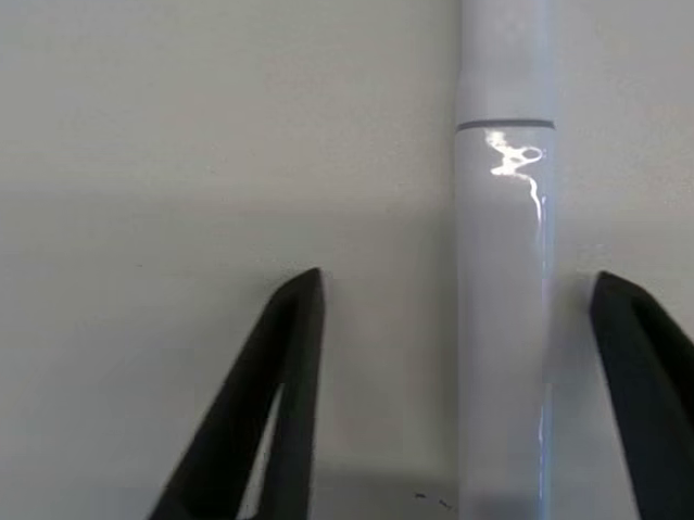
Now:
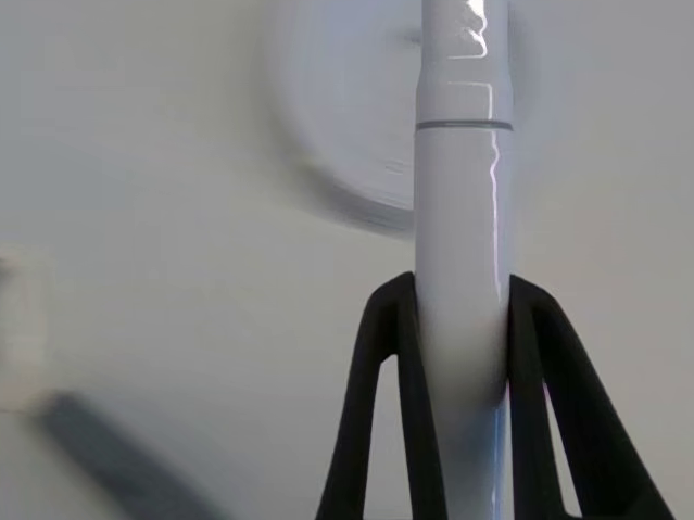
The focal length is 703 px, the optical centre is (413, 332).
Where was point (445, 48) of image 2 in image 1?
moved
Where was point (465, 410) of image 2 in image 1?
moved
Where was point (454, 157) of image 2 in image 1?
moved
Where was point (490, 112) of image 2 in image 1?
moved
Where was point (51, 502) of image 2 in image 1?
out of view
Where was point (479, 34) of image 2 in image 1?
moved
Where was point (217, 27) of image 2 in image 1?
out of view
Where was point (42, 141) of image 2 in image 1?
out of view
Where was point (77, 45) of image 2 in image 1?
out of view
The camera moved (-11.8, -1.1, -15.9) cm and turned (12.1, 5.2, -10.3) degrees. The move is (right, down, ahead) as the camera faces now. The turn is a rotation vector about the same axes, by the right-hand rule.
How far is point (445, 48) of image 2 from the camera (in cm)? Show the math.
Match in image 1: it moved, so can't triangulate
Depth by eye ≈ 11.2 cm
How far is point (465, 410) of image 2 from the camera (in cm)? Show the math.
Match in image 1: it moved, so can't triangulate
Depth by eye ≈ 11.4 cm
